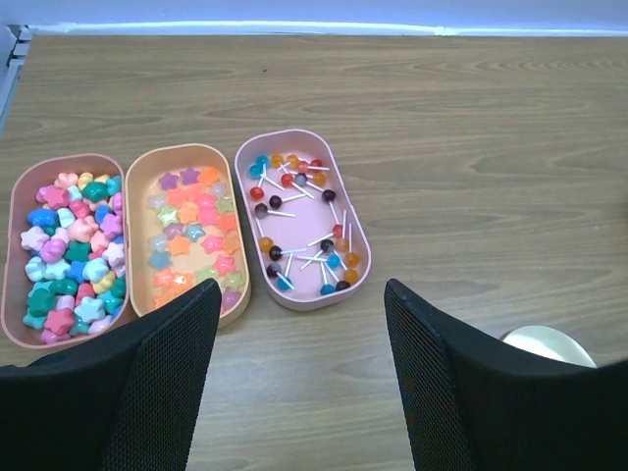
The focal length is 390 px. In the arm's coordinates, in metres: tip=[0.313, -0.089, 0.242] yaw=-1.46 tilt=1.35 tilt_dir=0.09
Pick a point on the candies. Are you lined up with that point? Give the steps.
Candies: pixel (74, 250)
Spot straight below the gripper: (290, 373)
Gap right in the picture ≈ -0.208 m
Gap up in the picture ≈ 0.105 m
Picture right, in the arm's axes = (cos(yaw), sin(yaw)) = (cos(-1.46), sin(-1.46)) = (0.111, -0.994)
Picture up, in the arm's axes = (-sin(yaw), cos(yaw)) = (0.994, 0.111)
Move = gap right × picture right + gap up × picture up = -0.208 × (0.111, -0.994) + 0.105 × (0.994, 0.111) = (0.081, 0.218) m
Goal = tip + move = (0.313, -0.089) + (0.081, 0.218) = (0.394, 0.129) m
Length of the move = √(0.081² + 0.218²) = 0.233 m
Lined up (within 0.02 m)? 0.233 ≥ 0.02, so no
